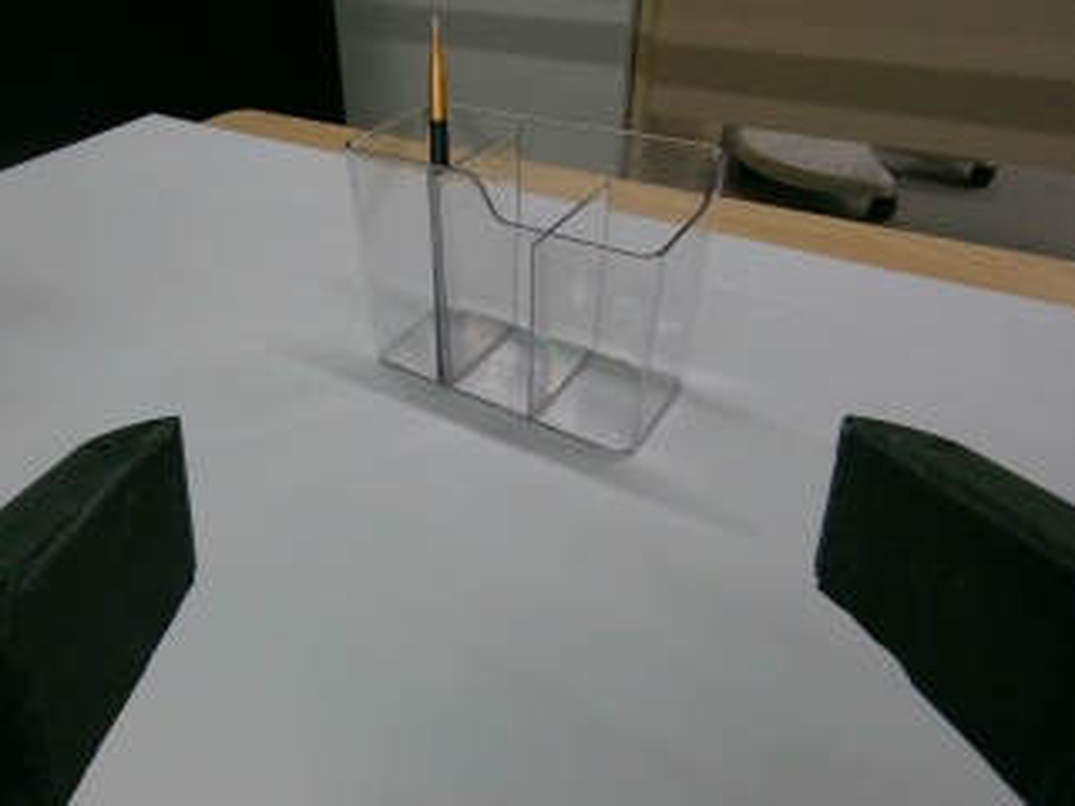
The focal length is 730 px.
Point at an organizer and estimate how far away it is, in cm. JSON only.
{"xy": [535, 243], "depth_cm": 23.4}
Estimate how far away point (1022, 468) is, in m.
0.256
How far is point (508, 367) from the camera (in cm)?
28.4
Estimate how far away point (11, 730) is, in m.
0.061
